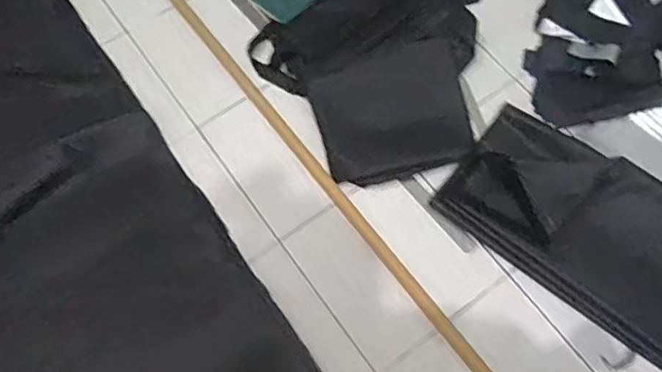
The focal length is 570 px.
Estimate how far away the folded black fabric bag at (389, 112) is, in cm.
154.7
